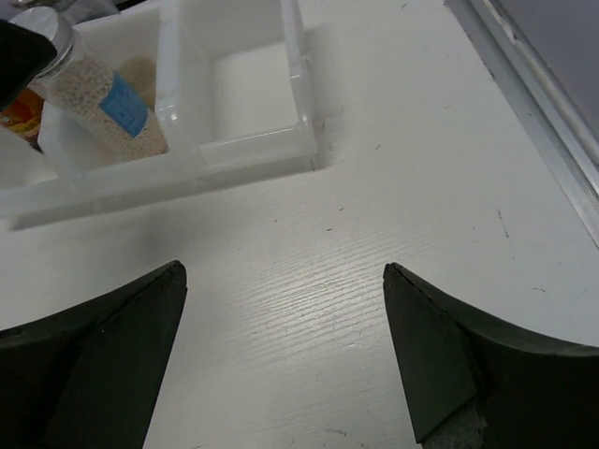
> Which of the surface at (249, 196) and the surface at (192, 398) is at the greater distance from the camera?
The surface at (249, 196).
> What distance is the surface at (171, 109) from the camera at in meters? No need to be exact.
~0.32 metres.
> Tell me which of the surface at (583, 156) and the surface at (56, 17) is more distant from the lens.
The surface at (583, 156).
> Please report how much more distance separates the camera from the surface at (350, 133) than from the surface at (454, 224). Answer in meters. No need to be exact.
~0.05 metres.
> how far the surface at (350, 133) from the surface at (454, 224)
Answer in meters. No need to be exact.
~0.13 metres.
